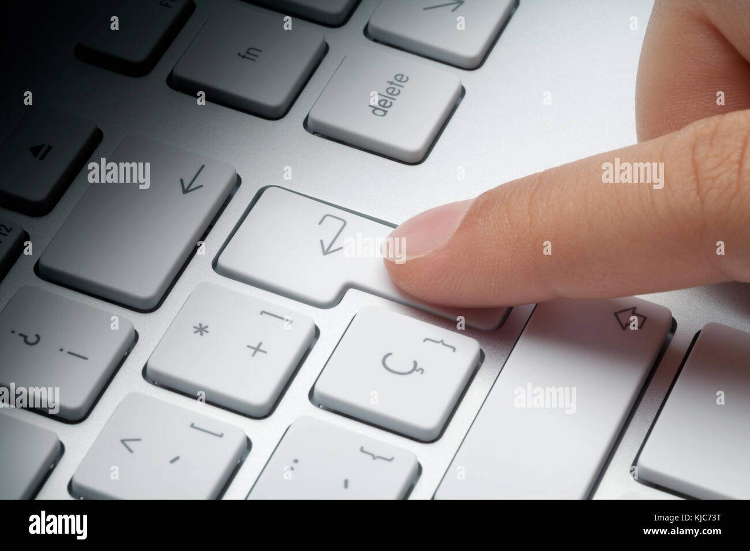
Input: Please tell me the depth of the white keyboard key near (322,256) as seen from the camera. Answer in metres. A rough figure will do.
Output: Depth: 0.14 m.
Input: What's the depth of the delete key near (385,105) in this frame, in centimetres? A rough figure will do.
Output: It's about 15 cm away.
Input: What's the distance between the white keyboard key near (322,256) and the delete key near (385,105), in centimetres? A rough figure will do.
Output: The distance is about 2 cm.
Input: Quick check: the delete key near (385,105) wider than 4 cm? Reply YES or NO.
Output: NO
